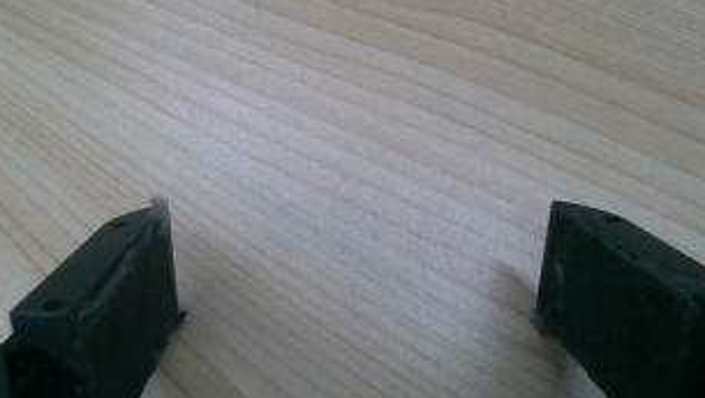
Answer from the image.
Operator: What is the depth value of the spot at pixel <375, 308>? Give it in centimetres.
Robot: 10.7 cm
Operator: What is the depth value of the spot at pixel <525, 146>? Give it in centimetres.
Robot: 13.0 cm
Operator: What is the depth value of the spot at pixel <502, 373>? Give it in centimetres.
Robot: 10.2 cm
